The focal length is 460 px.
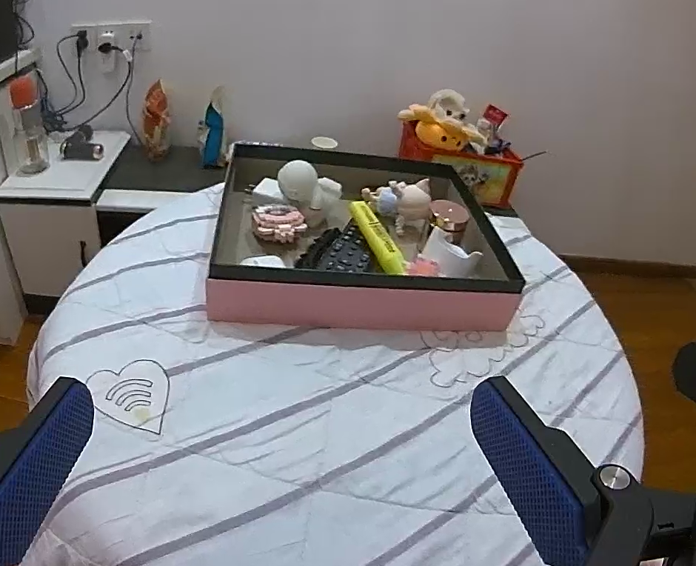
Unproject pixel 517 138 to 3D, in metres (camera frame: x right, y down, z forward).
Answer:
(0.602, -0.485, 1.457)

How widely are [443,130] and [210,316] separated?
0.937m

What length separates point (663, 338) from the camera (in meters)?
1.658

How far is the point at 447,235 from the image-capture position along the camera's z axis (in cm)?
47.1

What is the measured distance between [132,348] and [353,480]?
0.646 ft

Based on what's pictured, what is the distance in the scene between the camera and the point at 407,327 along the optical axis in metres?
0.409

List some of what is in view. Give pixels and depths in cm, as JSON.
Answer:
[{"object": "white cup", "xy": [449, 255], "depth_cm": 42.4}, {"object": "round table", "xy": [289, 466], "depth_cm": 28.7}, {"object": "white figurine", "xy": [300, 188], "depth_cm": 47.0}, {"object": "small doll", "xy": [412, 207], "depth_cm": 50.0}, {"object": "rose jar", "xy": [452, 218], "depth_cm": 46.8}, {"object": "yellow highlighter", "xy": [375, 236], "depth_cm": 45.2}]

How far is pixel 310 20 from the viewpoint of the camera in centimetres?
112.3

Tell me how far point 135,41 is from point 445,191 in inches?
40.79

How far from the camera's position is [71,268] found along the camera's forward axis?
3.566 feet

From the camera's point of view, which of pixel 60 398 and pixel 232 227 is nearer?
pixel 60 398

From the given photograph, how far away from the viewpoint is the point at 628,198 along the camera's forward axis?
1705 mm

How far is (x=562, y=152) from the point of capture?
4.966 ft

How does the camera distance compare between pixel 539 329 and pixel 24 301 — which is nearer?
pixel 539 329

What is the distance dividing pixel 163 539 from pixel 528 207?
5.566 feet

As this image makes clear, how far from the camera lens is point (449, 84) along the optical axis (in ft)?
4.281

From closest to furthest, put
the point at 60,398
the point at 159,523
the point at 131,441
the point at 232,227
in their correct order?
the point at 60,398 → the point at 159,523 → the point at 131,441 → the point at 232,227

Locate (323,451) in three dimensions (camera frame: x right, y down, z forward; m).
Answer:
(-0.014, 0.117, 0.303)
